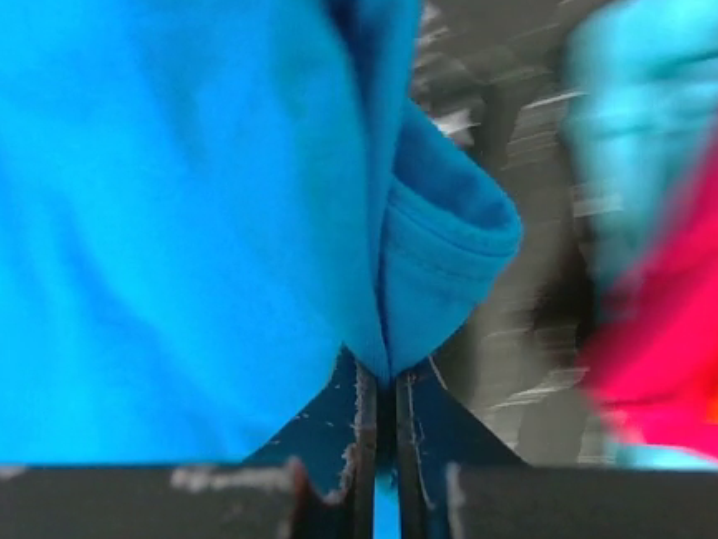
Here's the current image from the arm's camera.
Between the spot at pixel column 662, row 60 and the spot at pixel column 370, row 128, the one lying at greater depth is the spot at pixel column 662, row 60.
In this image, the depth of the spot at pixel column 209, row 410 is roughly 20.0 cm.
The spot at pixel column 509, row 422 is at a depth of 28.5 cm.
